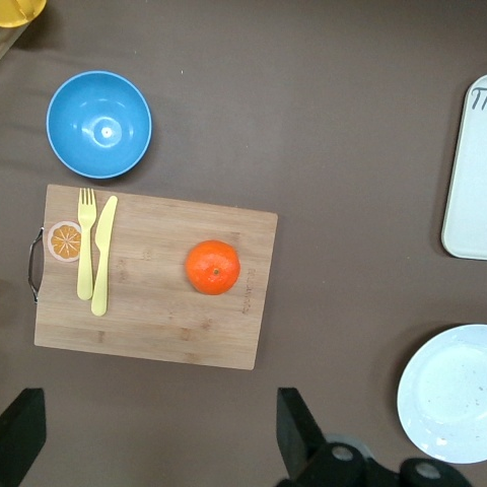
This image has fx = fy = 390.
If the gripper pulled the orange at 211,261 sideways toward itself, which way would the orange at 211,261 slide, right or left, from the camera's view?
Left

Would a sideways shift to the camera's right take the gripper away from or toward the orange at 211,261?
Toward

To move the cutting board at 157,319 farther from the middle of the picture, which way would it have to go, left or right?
Left

